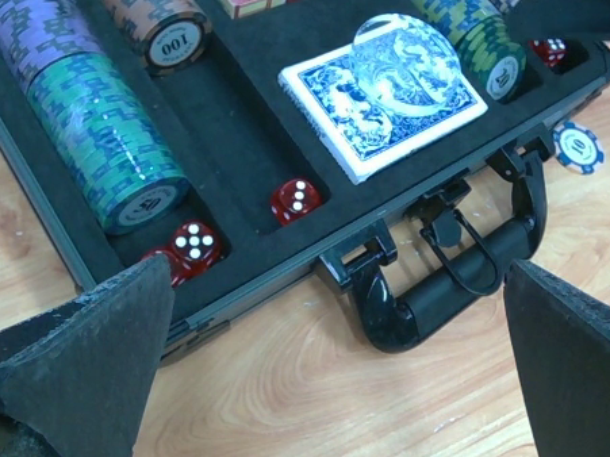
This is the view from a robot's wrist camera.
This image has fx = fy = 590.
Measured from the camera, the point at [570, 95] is 0.325 m away.
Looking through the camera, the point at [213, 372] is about 0.273 m away.
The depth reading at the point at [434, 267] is 0.306 m.
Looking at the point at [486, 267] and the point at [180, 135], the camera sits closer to the point at [180, 135].
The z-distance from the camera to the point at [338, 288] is 0.257 m.
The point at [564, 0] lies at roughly 0.251 m from the camera.
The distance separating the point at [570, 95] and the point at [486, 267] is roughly 0.116 m.
